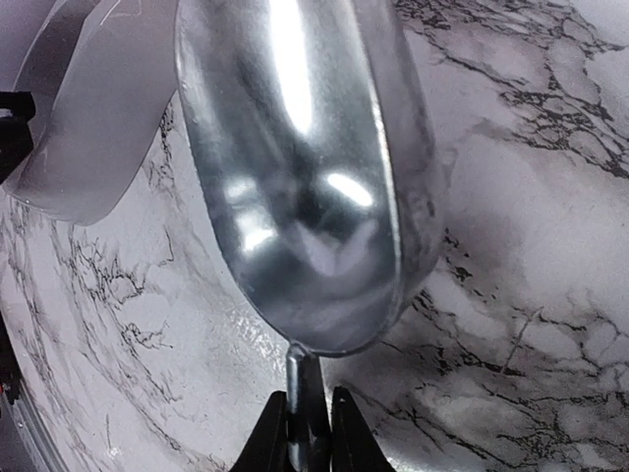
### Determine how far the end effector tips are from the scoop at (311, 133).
3.1 inches

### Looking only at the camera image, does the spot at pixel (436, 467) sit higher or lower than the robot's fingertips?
lower

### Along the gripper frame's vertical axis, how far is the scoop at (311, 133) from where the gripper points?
up: 2.9 inches

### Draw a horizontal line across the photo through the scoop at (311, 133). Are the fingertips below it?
yes

